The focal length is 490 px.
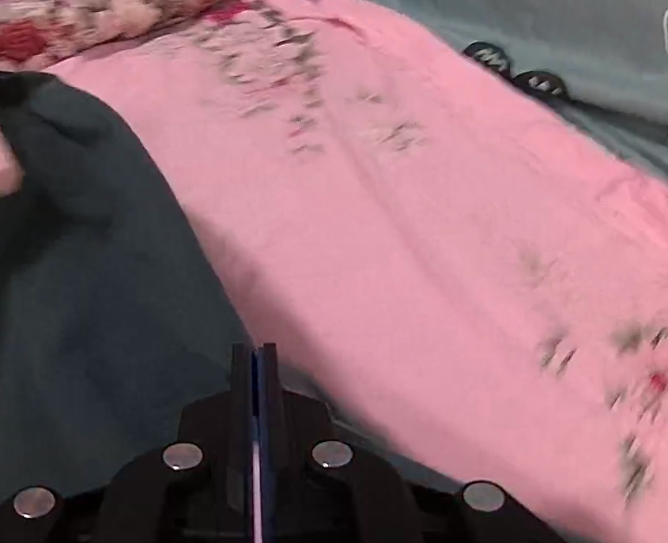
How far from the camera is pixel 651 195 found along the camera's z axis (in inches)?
15.71

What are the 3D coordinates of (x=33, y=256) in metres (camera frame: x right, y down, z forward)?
(-0.191, -0.007, 0.268)

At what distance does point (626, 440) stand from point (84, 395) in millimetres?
337

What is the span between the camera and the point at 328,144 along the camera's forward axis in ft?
1.385

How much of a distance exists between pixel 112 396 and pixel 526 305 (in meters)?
0.278

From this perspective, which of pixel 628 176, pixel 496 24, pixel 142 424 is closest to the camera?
pixel 142 424

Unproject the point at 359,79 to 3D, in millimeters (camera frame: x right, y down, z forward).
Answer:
(32, -205, 494)

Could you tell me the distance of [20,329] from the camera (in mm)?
246

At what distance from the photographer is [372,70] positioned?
1.660 feet

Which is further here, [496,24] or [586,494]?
[496,24]

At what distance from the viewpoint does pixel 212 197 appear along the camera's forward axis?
14.37 inches

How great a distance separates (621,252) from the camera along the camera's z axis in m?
0.378

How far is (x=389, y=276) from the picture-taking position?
33.6 cm

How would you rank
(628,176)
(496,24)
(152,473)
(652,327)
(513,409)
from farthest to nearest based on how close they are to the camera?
(496,24) > (628,176) > (652,327) > (513,409) > (152,473)

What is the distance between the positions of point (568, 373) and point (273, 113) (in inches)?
13.52

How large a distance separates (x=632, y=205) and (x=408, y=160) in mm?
230

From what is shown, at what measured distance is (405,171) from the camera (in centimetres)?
40.8

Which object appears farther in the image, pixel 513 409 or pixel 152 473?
pixel 513 409

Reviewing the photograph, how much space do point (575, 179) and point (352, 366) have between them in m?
0.302

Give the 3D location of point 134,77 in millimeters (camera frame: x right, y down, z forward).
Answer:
(-213, -211, 466)

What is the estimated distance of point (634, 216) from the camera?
39.9cm

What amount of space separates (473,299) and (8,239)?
0.325 m

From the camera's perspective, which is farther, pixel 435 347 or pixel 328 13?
pixel 328 13
